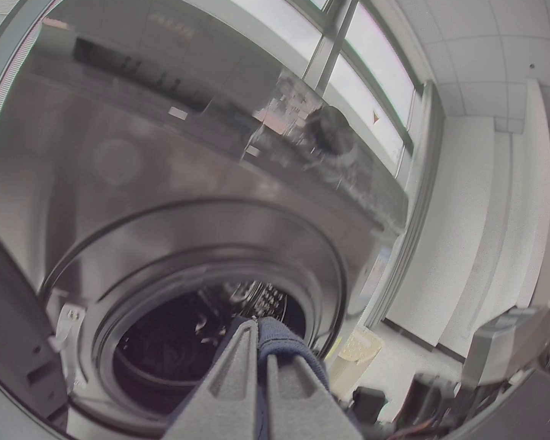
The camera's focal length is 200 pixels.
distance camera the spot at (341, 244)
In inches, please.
around 10.9 inches
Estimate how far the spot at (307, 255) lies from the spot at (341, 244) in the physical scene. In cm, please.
around 5.9 centimeters
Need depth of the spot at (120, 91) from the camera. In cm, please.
around 10.4 centimeters
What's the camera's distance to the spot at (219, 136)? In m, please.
around 0.153 meters
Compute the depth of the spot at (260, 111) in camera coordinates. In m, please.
around 0.160 meters
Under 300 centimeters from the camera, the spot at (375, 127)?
yes
